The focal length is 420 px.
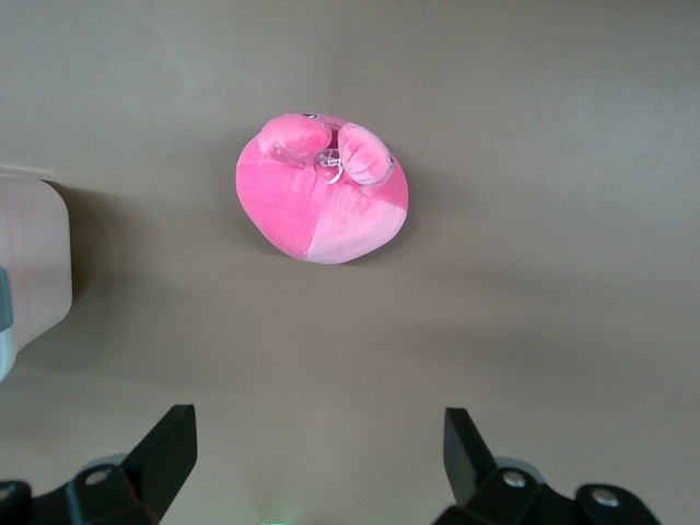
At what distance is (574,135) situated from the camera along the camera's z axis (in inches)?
19.66

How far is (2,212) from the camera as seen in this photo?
41.0 cm

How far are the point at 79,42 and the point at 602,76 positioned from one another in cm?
60.8

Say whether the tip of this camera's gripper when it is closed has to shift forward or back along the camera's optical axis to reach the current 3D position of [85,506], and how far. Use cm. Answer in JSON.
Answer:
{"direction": "back", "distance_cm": 6.8}

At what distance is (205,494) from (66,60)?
61.4cm

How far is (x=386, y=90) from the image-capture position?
49.3cm

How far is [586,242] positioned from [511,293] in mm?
112

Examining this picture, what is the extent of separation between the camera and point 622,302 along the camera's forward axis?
546mm

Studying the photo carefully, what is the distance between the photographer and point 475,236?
531 mm

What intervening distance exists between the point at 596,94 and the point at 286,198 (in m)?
0.39

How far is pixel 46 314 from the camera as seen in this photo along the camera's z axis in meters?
0.49

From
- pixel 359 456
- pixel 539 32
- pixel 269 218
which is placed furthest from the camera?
pixel 359 456

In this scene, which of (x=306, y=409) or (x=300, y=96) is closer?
(x=300, y=96)

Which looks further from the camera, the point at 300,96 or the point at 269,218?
the point at 300,96

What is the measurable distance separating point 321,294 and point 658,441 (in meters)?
0.52

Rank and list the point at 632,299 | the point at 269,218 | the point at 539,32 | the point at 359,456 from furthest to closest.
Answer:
the point at 359,456, the point at 632,299, the point at 539,32, the point at 269,218

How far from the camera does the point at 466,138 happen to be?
504 millimetres

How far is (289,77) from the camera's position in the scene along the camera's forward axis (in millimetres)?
492

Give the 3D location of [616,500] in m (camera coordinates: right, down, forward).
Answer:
(0.059, 0.053, 0.094)

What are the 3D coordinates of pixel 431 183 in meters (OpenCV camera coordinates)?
(0.096, -0.099, 0.517)

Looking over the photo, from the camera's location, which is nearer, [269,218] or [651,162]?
[269,218]

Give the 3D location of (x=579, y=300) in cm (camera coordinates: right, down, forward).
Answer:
(29.4, 4.7, 54.7)

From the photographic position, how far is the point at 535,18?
1.546 feet

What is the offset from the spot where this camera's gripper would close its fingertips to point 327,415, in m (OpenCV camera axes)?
(-0.025, 0.153, 0.431)

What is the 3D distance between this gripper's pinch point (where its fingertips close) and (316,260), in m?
0.28

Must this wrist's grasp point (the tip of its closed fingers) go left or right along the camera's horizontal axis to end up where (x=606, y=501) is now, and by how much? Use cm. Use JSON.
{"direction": "right", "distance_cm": 6.8}

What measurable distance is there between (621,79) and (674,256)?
230mm
